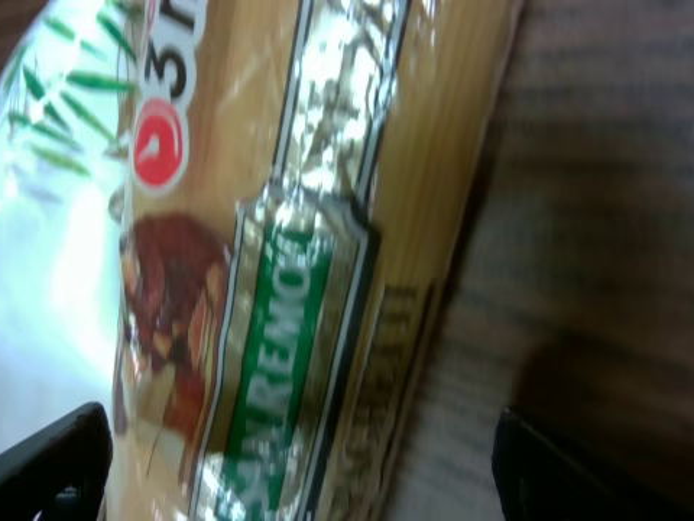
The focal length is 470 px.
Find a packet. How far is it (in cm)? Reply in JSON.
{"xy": [311, 106], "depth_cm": 8.2}
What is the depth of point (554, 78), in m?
0.09
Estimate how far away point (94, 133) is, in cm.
11.0
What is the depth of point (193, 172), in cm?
9.4
